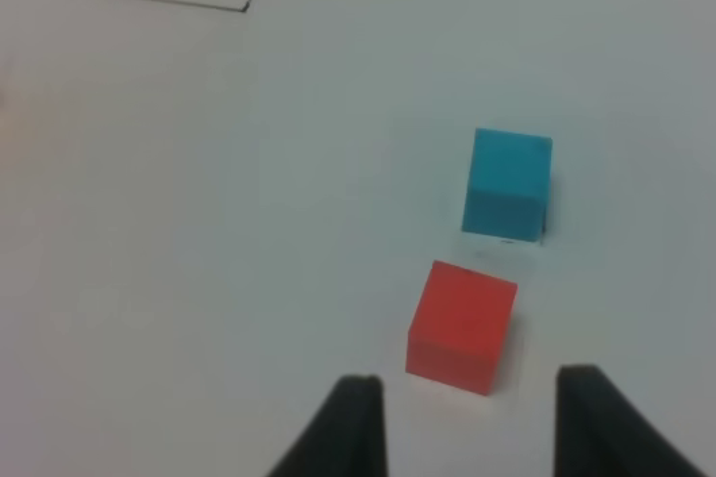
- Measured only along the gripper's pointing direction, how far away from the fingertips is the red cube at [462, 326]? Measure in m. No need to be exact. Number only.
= 0.21
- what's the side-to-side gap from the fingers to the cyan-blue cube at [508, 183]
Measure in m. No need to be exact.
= right by 0.04
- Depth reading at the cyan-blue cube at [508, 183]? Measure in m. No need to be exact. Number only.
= 0.41
